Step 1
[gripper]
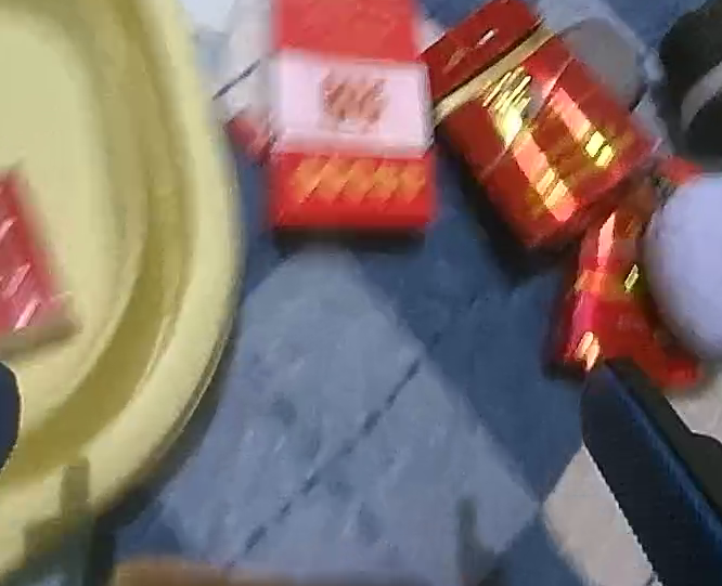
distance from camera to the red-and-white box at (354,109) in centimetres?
22.1 cm
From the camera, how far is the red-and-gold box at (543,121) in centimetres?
22.0 cm
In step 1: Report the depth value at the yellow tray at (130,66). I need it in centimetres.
22.1 cm
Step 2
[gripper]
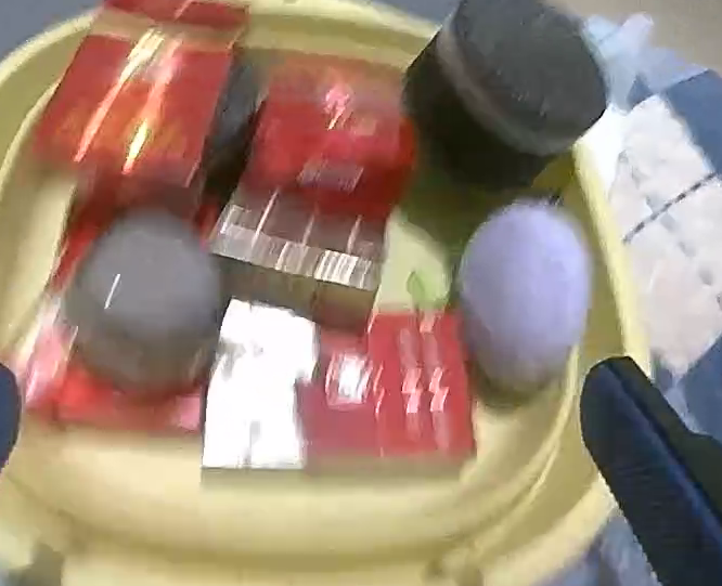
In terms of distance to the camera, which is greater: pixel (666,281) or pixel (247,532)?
pixel (666,281)
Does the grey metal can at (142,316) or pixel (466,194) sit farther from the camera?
pixel (466,194)
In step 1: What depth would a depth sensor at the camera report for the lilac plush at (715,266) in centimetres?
20.3 cm
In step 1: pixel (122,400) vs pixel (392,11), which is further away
pixel (392,11)
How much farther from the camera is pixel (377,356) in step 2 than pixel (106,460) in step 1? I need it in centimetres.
5.7 cm
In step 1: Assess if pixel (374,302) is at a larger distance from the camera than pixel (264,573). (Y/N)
Y
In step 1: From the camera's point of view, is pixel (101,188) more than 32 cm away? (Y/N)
N
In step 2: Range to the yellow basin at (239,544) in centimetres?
17.5 cm
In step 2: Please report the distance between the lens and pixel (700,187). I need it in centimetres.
31.5 cm
